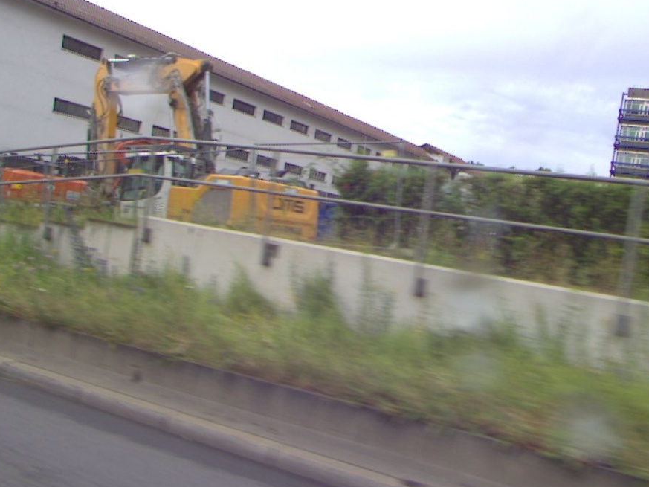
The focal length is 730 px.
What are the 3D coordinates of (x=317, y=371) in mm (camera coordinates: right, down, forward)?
(-54, 1013, 6021)

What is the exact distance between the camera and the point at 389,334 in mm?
7219

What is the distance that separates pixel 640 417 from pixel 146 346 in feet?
13.6

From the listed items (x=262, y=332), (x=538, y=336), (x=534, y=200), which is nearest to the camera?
(x=538, y=336)

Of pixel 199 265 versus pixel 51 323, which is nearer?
pixel 51 323

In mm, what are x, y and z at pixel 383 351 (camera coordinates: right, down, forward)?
(534, 939, 6591)

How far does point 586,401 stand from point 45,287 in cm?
605

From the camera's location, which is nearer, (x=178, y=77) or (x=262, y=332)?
(x=262, y=332)

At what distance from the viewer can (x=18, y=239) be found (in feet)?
35.6

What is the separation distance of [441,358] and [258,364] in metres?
1.83

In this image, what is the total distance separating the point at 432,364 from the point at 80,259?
4.49 m

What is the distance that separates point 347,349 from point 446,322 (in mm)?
1223

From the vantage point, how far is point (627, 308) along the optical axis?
6342 millimetres

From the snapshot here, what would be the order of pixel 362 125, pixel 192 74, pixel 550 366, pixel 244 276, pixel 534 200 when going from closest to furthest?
pixel 550 366 → pixel 244 276 → pixel 534 200 → pixel 192 74 → pixel 362 125

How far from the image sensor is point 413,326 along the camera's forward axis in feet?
23.4

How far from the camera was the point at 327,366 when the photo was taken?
6.05m

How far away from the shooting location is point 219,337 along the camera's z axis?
6.88 meters

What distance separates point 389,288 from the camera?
7.71 meters

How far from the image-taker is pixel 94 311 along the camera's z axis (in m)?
7.57

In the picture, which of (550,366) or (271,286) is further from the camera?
(271,286)

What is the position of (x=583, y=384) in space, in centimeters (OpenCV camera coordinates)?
(197, 103, 548)

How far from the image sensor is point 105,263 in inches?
350

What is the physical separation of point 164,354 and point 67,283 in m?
2.34
